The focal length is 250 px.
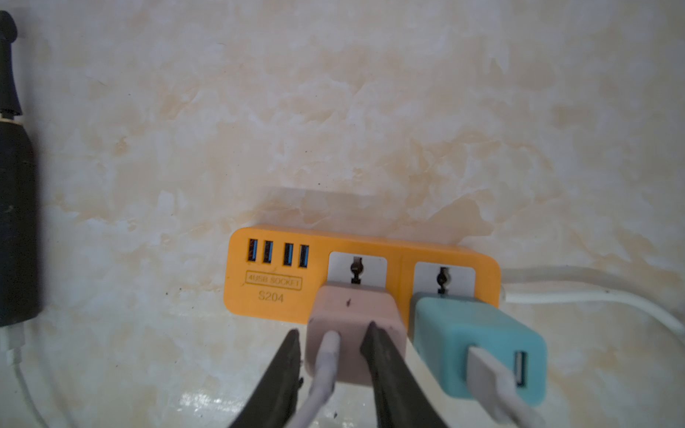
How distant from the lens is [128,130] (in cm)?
18.3

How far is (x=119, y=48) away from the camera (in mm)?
185

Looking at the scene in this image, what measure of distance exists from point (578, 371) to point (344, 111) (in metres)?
0.226

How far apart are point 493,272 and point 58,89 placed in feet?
1.089

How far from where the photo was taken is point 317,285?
0.141 meters

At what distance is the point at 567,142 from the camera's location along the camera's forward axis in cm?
17.5

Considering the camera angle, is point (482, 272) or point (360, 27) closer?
point (482, 272)

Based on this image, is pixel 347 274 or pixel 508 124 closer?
pixel 347 274

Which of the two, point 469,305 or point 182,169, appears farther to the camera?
point 182,169

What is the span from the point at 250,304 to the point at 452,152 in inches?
6.35

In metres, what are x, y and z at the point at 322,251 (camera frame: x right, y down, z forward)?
(-0.012, 0.020, 0.142)

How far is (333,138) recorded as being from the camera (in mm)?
178

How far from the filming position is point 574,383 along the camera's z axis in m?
0.169

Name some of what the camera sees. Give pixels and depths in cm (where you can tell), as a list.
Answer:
- white cable (14, 346)
- teal adapter (478, 337): 10.4 cm
- pink adapter (352, 307): 11.0 cm
- USB plug (328, 346): 8.9 cm

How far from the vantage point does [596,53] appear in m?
0.176

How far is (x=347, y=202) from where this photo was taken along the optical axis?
0.175m

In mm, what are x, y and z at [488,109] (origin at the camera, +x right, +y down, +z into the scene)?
(104, -70, 177)

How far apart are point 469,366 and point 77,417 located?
26.4 centimetres
